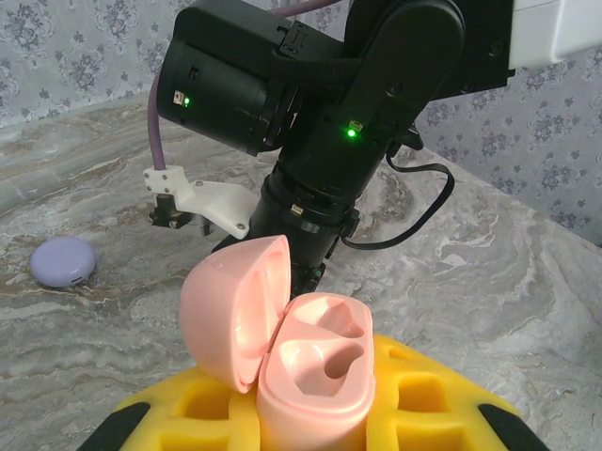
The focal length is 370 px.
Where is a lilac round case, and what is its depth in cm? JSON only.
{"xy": [63, 262], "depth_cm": 31.6}
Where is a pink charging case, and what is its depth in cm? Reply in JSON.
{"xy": [306, 349], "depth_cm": 7.1}
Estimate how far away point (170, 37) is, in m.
0.585
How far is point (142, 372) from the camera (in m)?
0.287
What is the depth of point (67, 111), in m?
0.513
